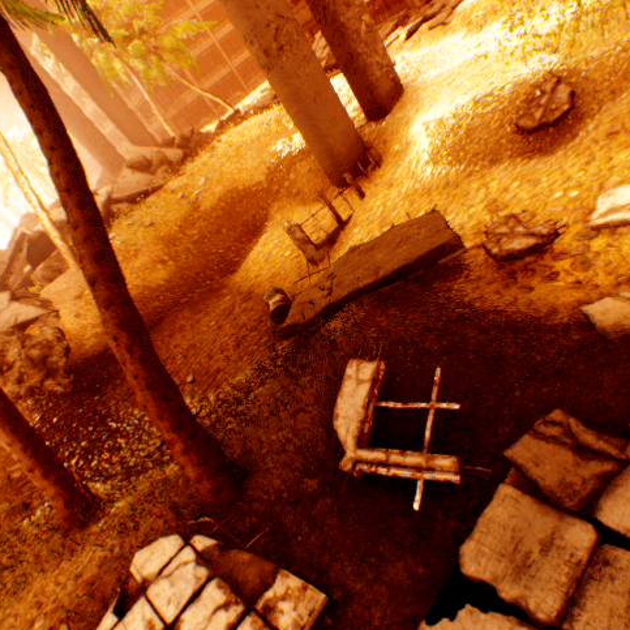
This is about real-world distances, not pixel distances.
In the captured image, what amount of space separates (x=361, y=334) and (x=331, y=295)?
5.09ft

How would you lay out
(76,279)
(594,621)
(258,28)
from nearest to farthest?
(594,621)
(258,28)
(76,279)

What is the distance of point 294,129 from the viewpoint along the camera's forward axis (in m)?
19.0

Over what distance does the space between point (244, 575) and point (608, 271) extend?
19.6 feet

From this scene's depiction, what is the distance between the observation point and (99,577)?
199 inches

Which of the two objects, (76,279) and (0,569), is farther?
(76,279)

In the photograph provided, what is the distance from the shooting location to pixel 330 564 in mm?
4213

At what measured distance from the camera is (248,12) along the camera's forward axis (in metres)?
11.6

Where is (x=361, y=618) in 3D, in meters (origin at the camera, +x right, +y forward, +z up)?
(0.42, 3.68, -2.68)

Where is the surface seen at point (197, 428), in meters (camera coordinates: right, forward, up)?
(-1.36, 4.90, -1.32)

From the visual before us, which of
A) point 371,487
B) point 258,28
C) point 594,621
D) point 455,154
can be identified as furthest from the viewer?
point 258,28

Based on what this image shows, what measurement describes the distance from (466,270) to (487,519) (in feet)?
15.4

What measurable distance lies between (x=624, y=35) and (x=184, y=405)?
34.6 ft

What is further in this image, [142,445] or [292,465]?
[142,445]

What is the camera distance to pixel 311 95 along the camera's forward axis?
42.7 feet

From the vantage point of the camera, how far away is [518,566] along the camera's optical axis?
125 inches

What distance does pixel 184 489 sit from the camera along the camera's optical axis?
18.6ft

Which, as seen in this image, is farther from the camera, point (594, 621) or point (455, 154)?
point (455, 154)

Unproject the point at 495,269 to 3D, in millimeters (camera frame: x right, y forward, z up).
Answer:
(3082, 7047, 782)

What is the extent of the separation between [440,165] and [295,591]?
10.2 meters

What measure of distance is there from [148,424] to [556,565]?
842 cm

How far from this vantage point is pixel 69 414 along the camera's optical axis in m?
10.9

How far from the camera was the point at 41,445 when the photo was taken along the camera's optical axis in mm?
6296
